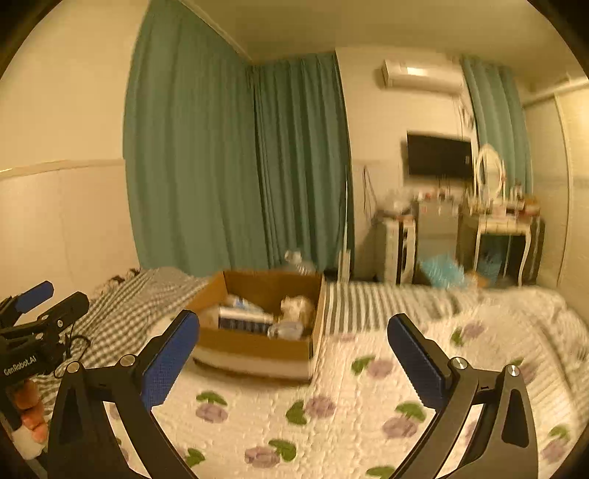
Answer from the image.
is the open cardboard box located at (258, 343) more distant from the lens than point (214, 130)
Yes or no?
No
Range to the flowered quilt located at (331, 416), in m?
0.25m
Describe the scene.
A gripper with two dark jaws is held over a bed with a floral cover, where an open box of assorted items sits. Behind it are long green curtains, a wall-mounted screen and an air conditioner. A white vanity table with a mirror stands on the right.
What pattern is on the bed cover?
Pinkish flowers with green leaves
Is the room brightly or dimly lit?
The room is fairly brightly lit, with a warm tone.
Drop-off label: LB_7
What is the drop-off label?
The drop-off label is LB_7.
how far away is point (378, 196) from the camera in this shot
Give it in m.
2.03m
